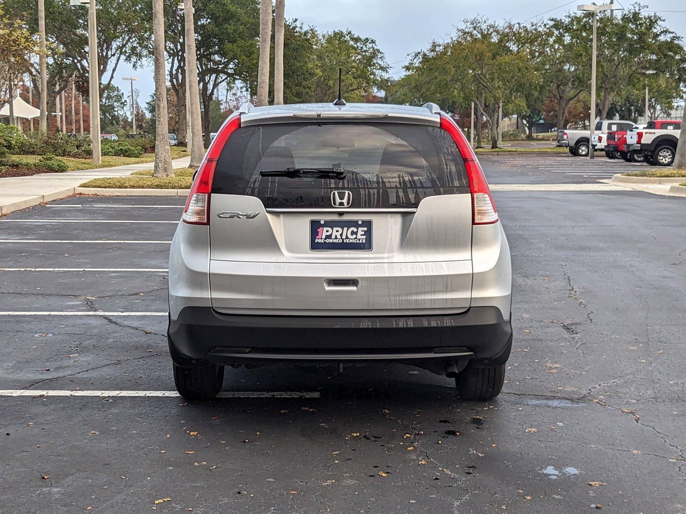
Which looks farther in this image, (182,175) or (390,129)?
(182,175)

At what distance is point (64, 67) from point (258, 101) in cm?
4132

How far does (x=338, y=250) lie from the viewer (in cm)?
450

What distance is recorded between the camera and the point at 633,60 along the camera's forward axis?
2270 inches

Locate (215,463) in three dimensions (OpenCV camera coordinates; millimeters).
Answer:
(-640, 1036, 4281)

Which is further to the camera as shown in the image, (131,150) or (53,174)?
(131,150)

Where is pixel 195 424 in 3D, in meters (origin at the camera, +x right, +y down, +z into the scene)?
(-0.84, 0.96, 4.87)

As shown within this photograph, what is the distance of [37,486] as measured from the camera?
3.98 metres

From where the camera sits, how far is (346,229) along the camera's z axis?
451 cm

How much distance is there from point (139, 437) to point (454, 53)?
6022cm

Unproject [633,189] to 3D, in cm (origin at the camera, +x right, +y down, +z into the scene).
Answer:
(771, -178, 2264)

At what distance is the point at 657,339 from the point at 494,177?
22.5 metres

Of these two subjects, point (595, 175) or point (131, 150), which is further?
point (131, 150)

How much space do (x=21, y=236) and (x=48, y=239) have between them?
0.59m

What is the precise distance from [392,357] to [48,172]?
25.9 m

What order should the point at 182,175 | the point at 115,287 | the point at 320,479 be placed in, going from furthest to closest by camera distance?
the point at 182,175
the point at 115,287
the point at 320,479

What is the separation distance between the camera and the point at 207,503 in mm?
3785

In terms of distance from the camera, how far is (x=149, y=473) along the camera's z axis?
13.6ft

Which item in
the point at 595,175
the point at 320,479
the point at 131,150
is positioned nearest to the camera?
the point at 320,479

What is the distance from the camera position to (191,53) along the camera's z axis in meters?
29.2

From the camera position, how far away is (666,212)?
1661cm

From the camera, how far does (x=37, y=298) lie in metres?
8.48

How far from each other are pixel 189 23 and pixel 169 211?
47.3 feet
